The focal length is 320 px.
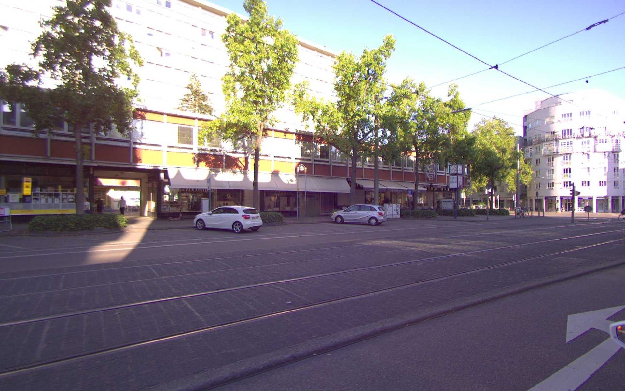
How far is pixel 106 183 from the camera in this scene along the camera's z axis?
49683 millimetres

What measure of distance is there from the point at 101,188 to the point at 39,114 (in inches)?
1820

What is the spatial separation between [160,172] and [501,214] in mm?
36477

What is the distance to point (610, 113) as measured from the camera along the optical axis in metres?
68.2

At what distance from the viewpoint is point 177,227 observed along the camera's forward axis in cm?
1878

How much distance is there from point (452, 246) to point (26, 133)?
24133 mm

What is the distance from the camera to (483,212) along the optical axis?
4146cm

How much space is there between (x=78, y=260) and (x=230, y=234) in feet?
24.5

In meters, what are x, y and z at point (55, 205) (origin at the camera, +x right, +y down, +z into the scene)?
(-17.43, 0.49, 21.53)

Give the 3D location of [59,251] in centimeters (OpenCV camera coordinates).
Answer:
(-811, 162, 1016)

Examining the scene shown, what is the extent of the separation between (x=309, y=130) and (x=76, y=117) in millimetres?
18634

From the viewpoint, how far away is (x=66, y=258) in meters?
8.58

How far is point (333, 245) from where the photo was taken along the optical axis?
1040 centimetres

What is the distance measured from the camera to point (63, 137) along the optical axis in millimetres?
20348

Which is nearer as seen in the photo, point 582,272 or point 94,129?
point 582,272

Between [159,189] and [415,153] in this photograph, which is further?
[415,153]

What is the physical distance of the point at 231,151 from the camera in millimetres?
33066

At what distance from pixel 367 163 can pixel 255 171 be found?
57.8 ft

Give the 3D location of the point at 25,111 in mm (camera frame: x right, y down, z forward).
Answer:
(-14779, -4236, 16367)

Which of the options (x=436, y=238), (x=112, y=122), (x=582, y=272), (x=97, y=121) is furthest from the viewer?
(x=112, y=122)

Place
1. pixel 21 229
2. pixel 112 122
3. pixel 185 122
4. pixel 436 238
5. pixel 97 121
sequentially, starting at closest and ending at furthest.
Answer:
pixel 436 238
pixel 21 229
pixel 97 121
pixel 112 122
pixel 185 122

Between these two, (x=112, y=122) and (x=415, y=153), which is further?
(x=415, y=153)

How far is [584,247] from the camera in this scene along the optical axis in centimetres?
1013
